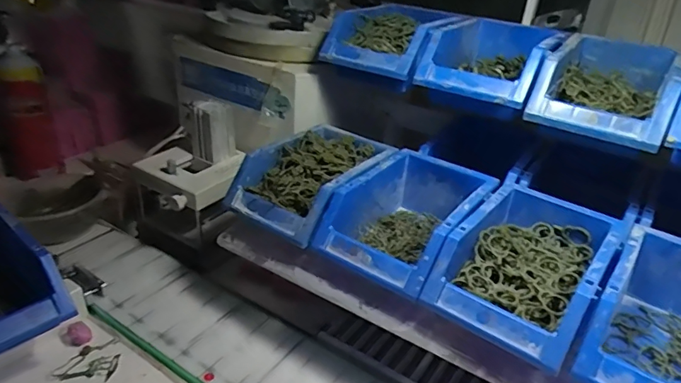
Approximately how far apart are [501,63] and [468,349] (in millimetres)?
381

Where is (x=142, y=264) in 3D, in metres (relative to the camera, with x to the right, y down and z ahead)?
(-0.268, 0.098, 0.663)

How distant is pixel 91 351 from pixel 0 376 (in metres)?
0.085

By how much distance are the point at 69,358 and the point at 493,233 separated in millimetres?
464

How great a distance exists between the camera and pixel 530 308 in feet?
1.399

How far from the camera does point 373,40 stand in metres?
0.610

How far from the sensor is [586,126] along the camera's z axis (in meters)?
0.468

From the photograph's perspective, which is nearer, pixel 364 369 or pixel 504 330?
pixel 504 330

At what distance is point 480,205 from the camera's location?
1.618 ft

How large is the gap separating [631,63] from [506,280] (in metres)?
0.329

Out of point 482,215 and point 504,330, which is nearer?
point 504,330

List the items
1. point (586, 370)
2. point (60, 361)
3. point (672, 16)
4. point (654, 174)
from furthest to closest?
point (672, 16), point (654, 174), point (60, 361), point (586, 370)

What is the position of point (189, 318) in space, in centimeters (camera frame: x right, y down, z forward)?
(-17.5, 14.8, 57.1)

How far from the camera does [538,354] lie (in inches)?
15.20

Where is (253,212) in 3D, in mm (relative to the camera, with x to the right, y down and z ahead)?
(-94, 23, 527)

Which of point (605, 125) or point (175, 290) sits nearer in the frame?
point (605, 125)

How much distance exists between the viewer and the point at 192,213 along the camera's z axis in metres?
0.650

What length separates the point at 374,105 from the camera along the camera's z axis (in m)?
0.767

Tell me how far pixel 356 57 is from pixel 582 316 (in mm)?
373

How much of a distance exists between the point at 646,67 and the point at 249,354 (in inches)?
21.90

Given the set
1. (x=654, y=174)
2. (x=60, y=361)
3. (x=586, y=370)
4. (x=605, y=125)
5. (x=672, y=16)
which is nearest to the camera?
(x=586, y=370)

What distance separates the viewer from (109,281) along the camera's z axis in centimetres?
62.5

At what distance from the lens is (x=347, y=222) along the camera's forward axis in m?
0.515
